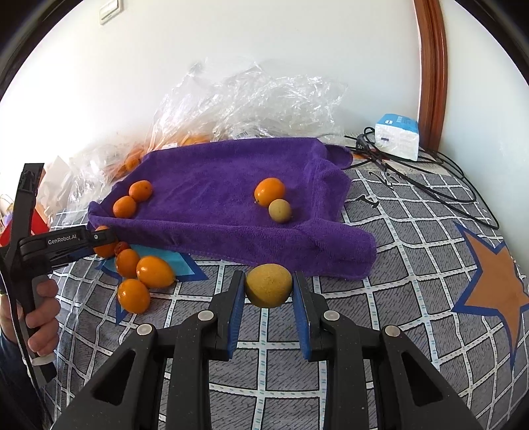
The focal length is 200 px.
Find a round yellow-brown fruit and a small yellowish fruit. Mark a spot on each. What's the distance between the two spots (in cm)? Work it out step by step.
Round yellow-brown fruit: pixel (268, 289), depth: about 10.0 cm
Small yellowish fruit: pixel (279, 210), depth: about 20.4 cm
Difference in the image plane: about 4.9 cm
Depth difference = 20.4 - 10.0 = 10.4 cm
Distance = sqrt(difference in the image plane^2 + depth difference^2) = sqrt(4.9^2 + 10.4^2) = 11.5 cm
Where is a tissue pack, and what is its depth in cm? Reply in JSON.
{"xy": [397, 136], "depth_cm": 28.8}
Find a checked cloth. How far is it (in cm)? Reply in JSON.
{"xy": [397, 265], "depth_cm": 15.3}
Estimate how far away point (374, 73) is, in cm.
33.1
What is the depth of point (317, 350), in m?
0.06
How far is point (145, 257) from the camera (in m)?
0.17
